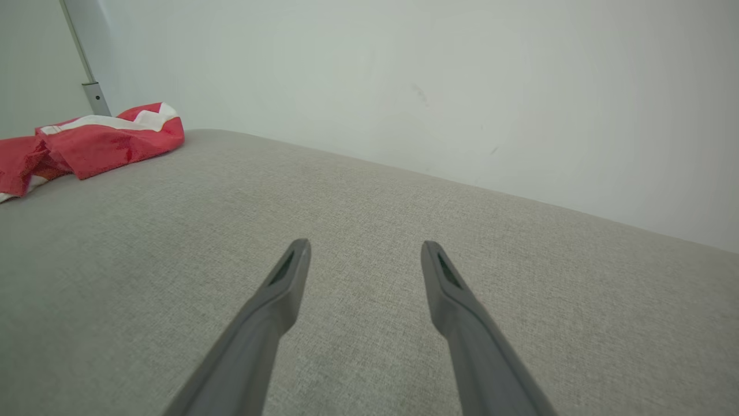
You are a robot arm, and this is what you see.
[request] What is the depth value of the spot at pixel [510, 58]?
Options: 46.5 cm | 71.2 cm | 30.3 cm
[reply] 46.5 cm
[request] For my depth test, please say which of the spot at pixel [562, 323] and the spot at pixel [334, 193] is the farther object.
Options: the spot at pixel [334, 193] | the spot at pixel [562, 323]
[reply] the spot at pixel [334, 193]
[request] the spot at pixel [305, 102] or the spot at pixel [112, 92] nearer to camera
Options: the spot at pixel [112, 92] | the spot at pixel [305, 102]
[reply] the spot at pixel [305, 102]
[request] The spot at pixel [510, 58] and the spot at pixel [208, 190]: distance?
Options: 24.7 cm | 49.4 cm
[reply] 49.4 cm
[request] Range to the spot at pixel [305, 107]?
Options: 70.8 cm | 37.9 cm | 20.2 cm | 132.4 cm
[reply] 70.8 cm
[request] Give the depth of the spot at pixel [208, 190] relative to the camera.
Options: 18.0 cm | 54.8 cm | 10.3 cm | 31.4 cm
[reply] 31.4 cm
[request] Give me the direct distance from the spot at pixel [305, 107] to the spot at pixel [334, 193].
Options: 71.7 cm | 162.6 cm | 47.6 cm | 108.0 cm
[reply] 47.6 cm
